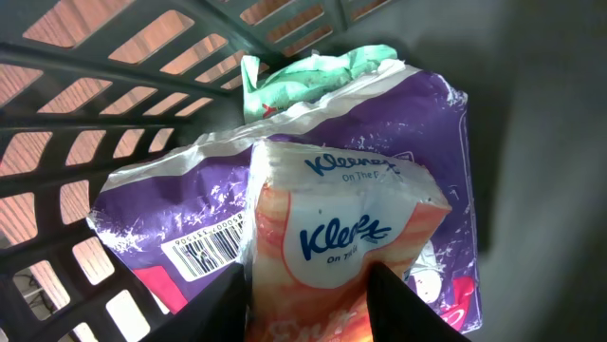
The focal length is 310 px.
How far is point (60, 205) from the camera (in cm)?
13.0
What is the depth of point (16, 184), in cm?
11.1
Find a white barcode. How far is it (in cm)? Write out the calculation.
Position in the image: (201, 252)
Edges: (201, 229), (217, 269)
Size in pixels = sqrt((217 - 201)^2 + (269 - 229)^2) = 43 px
Actual size ≈ 1.5 cm
Depth = focal length * actual size / size in pixels = 310 * 1.5 / 43 = 10.8 cm
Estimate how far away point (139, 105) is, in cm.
12.9
